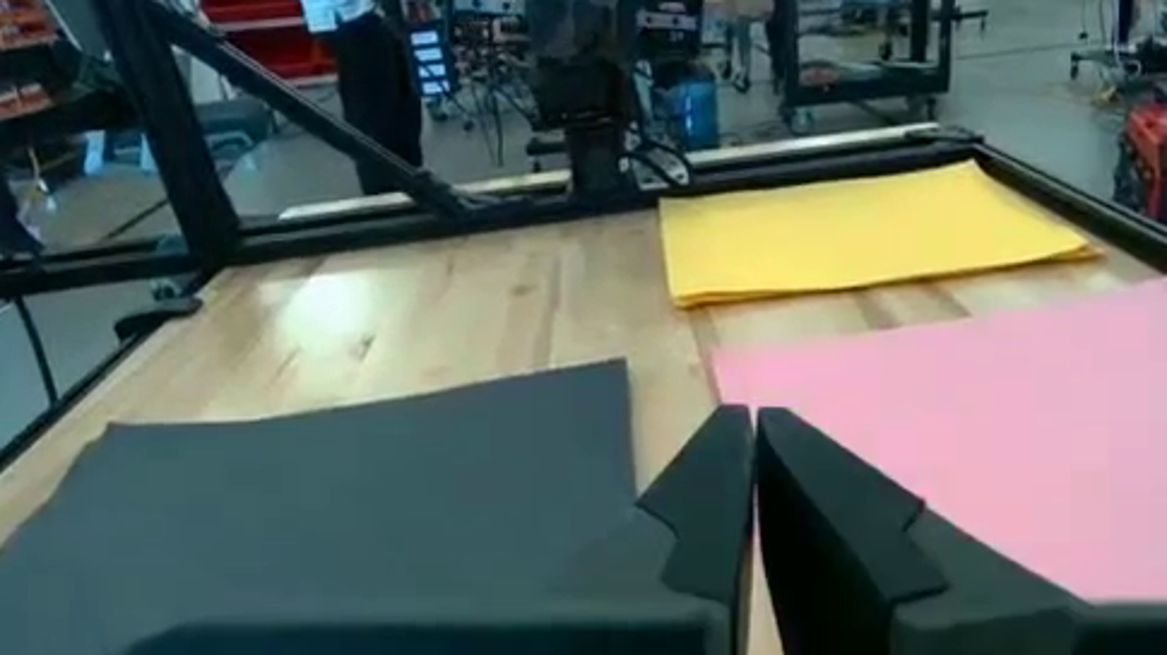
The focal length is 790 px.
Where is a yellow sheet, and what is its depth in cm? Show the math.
Location: (843, 234)
Edges: (667, 256), (1038, 209)
Apparent size = sqrt((1038 - 667)^2 + (256 - 209)^2) = 374 px
Real size ≈ 31.0 cm
Distance = focal length * real size / apparent size = 790 * 31.0 / 374 = 65.5 cm
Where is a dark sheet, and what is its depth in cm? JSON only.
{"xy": [415, 499], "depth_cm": 38.4}
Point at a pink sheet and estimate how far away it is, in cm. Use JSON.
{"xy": [1122, 432], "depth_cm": 37.2}
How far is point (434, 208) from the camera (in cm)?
78.5
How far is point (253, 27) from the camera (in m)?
3.57
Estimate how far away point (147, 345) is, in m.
0.60
